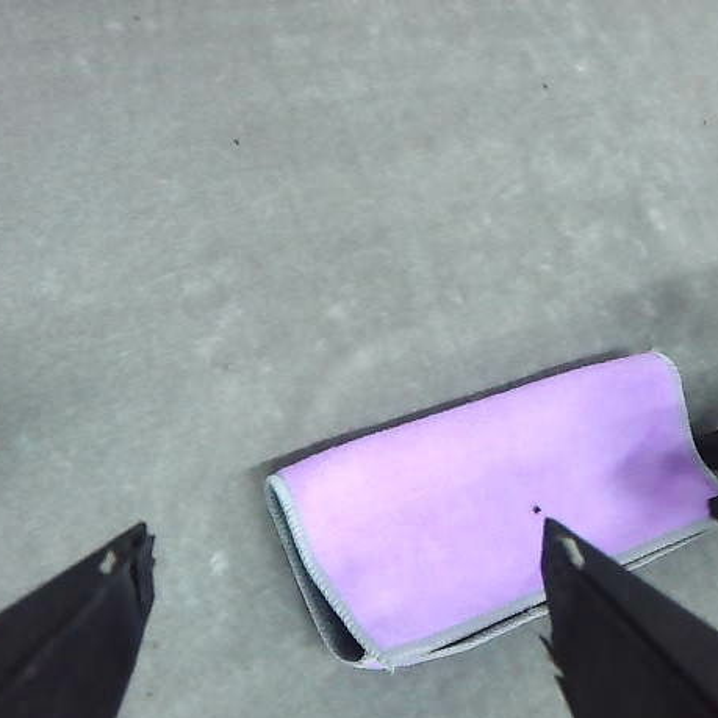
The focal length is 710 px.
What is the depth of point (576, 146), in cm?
49.0
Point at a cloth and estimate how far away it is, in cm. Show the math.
Position in the image: (491, 501)
Endpoints: (462, 404), (535, 605)
Size in the image = sqrt((535 - 462)^2 + (605 - 404)^2) = 214 px
True size ≈ 10.7 cm
Depth = focal length * true size / size in the image = 710 * 10.7 / 214 = 35.5 cm
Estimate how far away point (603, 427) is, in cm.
40.7
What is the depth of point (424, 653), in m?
0.323
